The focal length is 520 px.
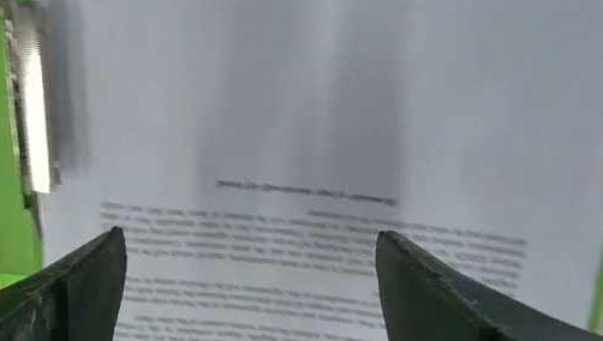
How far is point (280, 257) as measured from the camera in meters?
0.213

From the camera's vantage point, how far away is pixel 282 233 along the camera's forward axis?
0.210 metres

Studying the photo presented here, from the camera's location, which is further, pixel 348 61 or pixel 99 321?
pixel 348 61

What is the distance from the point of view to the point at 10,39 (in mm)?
187

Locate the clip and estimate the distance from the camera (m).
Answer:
(29, 94), 0.184 m

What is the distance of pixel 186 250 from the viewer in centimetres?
21.6

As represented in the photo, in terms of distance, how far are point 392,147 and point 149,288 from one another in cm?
12.0

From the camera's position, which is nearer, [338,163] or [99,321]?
[99,321]

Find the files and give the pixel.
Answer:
[332, 58]

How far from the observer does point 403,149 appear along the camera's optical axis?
197mm

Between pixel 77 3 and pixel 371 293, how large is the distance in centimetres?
16.4

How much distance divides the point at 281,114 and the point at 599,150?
0.114 metres

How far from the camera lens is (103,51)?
0.199m

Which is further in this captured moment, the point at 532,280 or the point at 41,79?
the point at 532,280

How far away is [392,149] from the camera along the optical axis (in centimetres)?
19.7

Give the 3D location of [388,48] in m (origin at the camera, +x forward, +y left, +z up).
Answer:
(0.188, -0.031, 0.044)

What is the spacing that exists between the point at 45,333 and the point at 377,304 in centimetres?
14.8

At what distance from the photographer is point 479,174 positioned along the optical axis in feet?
0.643

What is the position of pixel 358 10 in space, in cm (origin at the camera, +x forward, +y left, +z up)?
(18.6, -2.0, 5.7)
